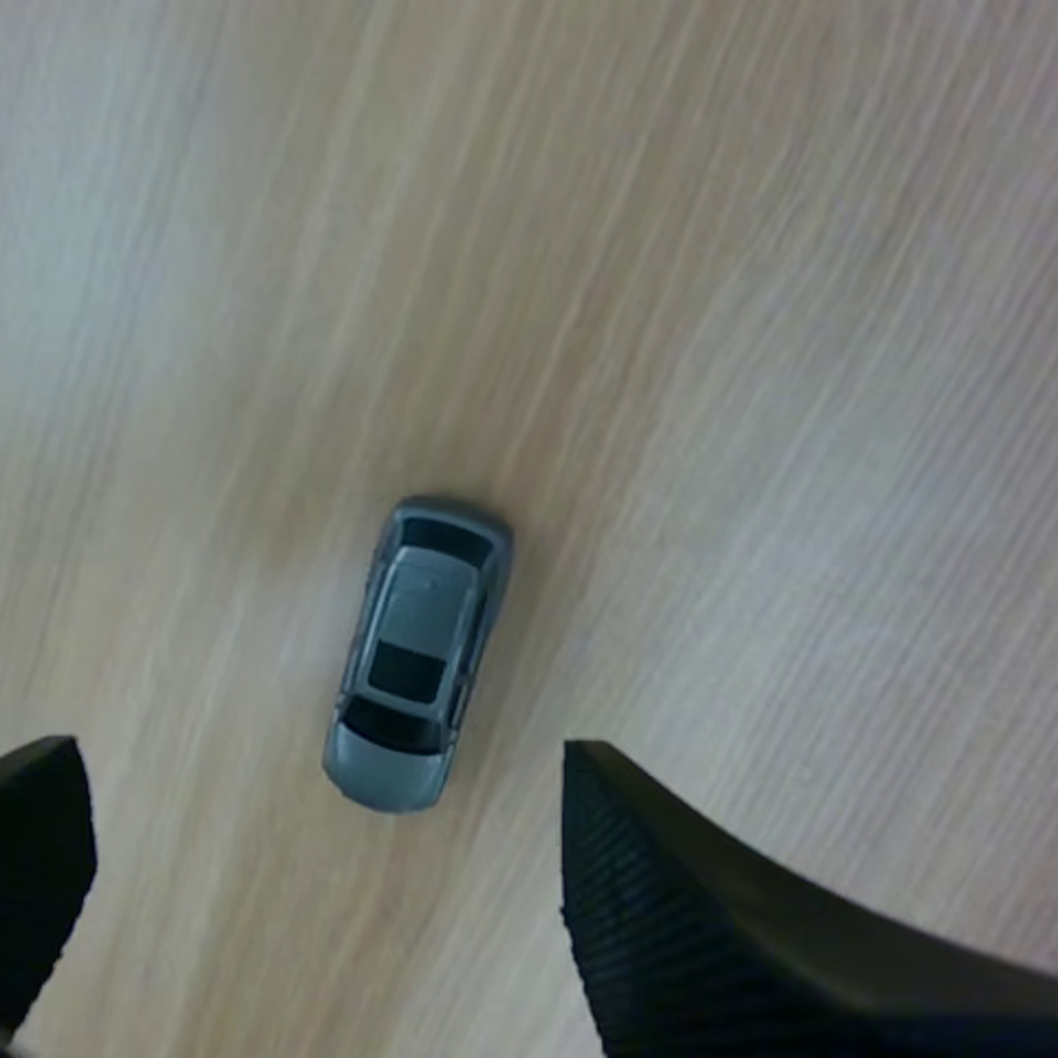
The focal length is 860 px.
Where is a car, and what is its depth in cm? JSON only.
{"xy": [419, 653], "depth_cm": 16.5}
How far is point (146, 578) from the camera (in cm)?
18.9
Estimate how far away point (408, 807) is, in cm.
18.1
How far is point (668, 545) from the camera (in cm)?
17.6
